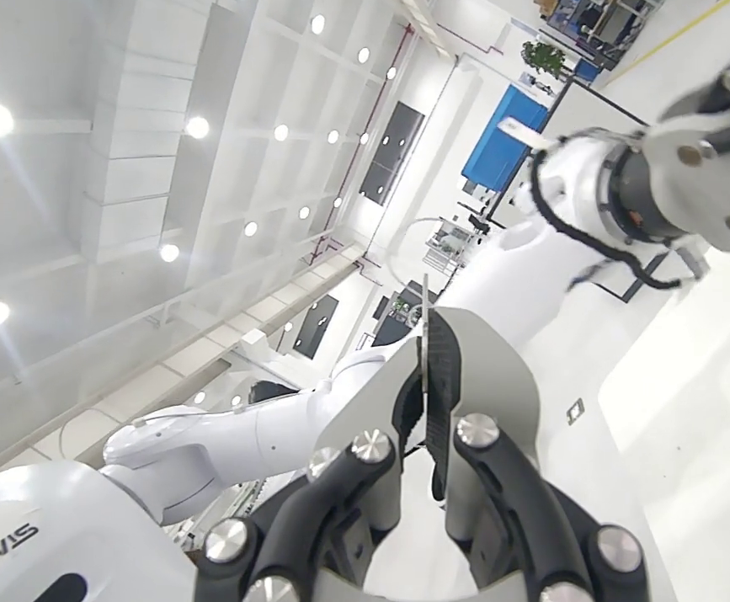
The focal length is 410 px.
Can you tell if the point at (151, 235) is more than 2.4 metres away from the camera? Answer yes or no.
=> Yes.
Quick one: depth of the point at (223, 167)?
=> Approx. 4.36 metres.
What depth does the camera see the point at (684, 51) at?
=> Approx. 3.11 metres.
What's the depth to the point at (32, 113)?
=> Approx. 2.77 metres.
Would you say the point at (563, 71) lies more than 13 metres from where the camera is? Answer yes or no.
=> No.
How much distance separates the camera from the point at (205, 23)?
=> Approx. 3.45 metres.
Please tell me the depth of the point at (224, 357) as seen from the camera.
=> Approx. 5.18 metres.
